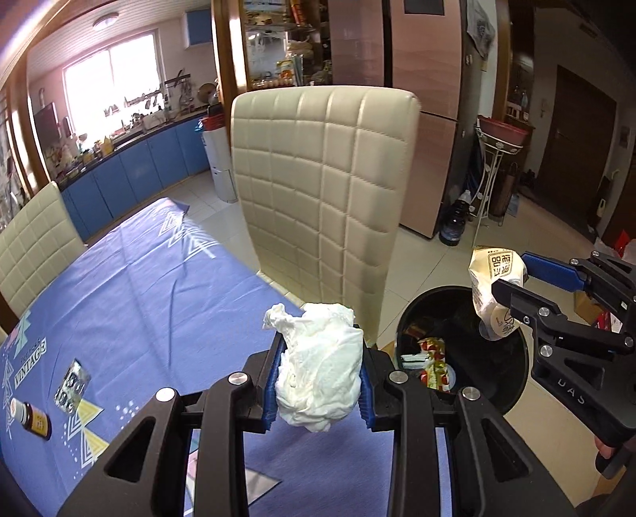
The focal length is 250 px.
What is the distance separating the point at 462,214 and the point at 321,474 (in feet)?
5.269

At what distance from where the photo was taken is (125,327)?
9.39 inches

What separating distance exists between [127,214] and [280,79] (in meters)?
2.268

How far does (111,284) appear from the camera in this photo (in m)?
0.295

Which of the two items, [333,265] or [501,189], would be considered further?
[501,189]

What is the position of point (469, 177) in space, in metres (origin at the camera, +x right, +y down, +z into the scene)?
(1.152, -0.702, 1.499)

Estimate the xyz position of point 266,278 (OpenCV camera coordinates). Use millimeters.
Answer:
(-149, 24, 706)

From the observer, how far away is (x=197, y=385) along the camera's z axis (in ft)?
0.635

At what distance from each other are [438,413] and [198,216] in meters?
2.228

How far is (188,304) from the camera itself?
26.3cm

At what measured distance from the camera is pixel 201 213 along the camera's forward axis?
6.395 ft

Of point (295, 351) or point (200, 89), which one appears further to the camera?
point (200, 89)

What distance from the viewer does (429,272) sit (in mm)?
1289

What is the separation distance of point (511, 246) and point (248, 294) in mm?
1931

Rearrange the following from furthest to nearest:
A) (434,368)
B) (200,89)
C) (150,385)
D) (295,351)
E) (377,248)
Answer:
(200,89) > (434,368) > (377,248) > (150,385) > (295,351)

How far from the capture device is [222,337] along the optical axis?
232 millimetres

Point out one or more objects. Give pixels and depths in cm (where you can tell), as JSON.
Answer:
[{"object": "blue tablecloth", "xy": [139, 302], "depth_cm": 26.7}, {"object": "foil blister pack", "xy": [72, 385]}, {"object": "crumpled white tissue", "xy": [318, 370], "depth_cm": 7.9}, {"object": "wrapper", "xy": [485, 281], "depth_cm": 15.0}, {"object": "small brown bottle", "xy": [32, 418]}, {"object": "bin", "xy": [477, 381], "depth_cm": 37.4}]

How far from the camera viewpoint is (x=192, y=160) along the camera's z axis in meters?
2.529
